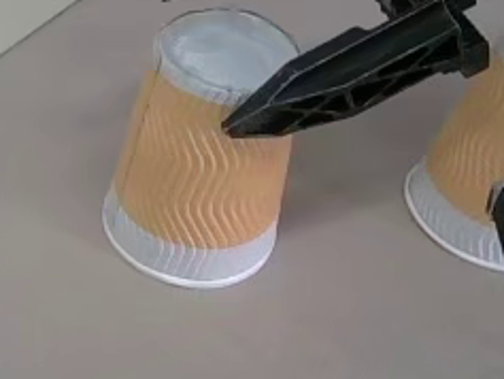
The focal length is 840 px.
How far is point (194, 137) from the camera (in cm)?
28.3
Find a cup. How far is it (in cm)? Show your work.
Location: (194, 196)
Endpoints: (171, 281), (253, 14)
Span in the image = √((253 - 171)² + (281 - 14)²) = 279 px
Actual span ≈ 10.4 cm
Depth = focal length · actual span / span in the image = 840 · 10.4 / 279 = 31.3 cm
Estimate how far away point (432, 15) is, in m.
0.248
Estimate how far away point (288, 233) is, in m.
0.345
